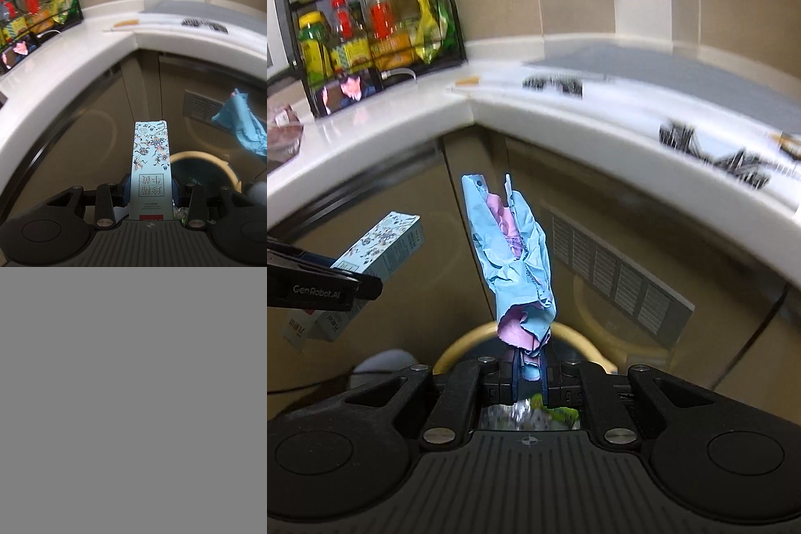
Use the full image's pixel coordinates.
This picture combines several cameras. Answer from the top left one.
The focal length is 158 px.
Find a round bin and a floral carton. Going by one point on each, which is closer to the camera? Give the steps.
Round bin: at (203, 167), depth ≈ 49.9 cm
Floral carton: at (151, 165), depth ≈ 15.4 cm
Compare the depths: 15.4 < 49.9
Closer to the camera: floral carton
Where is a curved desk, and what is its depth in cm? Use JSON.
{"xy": [71, 79], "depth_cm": 18.1}
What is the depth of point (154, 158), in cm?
15.9
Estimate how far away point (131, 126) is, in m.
0.41
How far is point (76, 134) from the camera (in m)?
0.24
